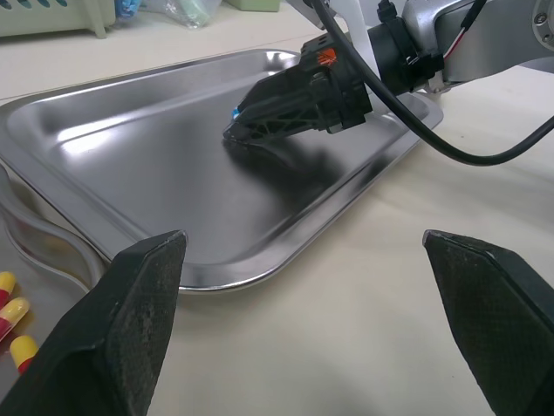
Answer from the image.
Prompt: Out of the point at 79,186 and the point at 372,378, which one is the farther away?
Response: point at 79,186

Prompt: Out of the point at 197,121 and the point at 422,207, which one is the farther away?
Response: point at 197,121

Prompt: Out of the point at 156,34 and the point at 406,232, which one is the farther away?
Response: point at 156,34

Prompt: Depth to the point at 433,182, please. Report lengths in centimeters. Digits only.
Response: 24

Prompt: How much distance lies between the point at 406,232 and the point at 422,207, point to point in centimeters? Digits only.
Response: 3

